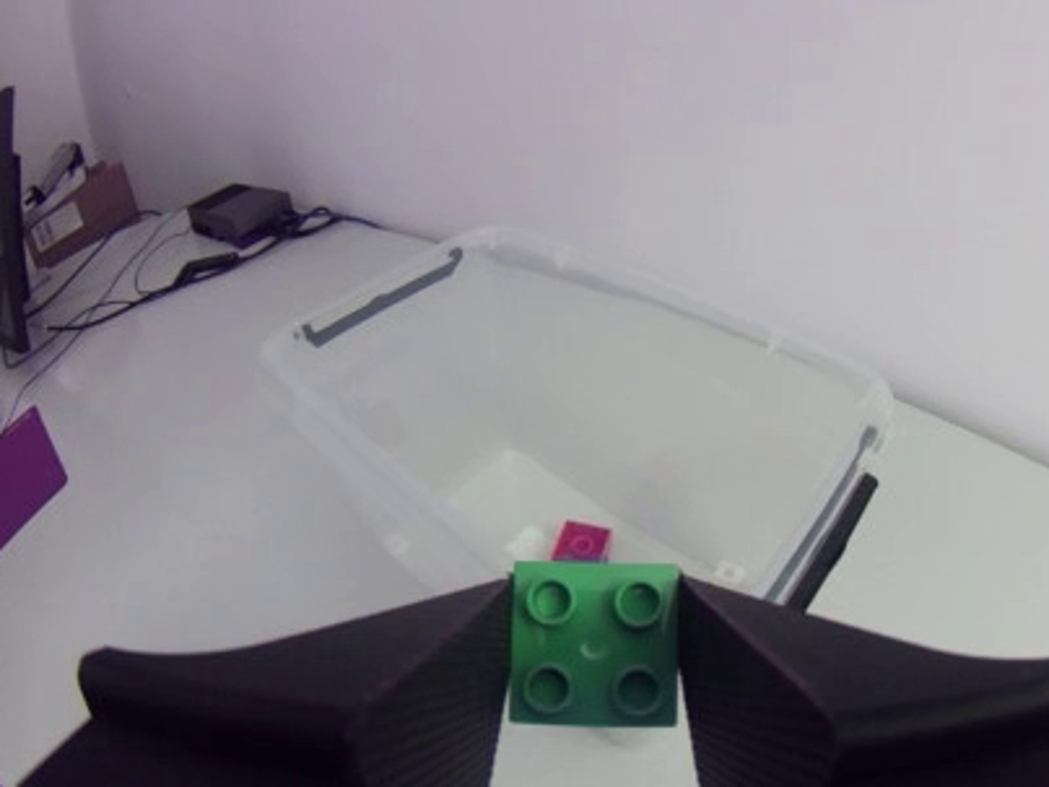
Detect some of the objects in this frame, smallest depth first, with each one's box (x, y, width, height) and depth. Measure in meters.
1. red toy brick: [550, 522, 60, 39]; 0.376 m
2. clear plastic bin: [262, 229, 629, 371]; 0.433 m
3. small black box: [187, 184, 106, 65]; 0.777 m

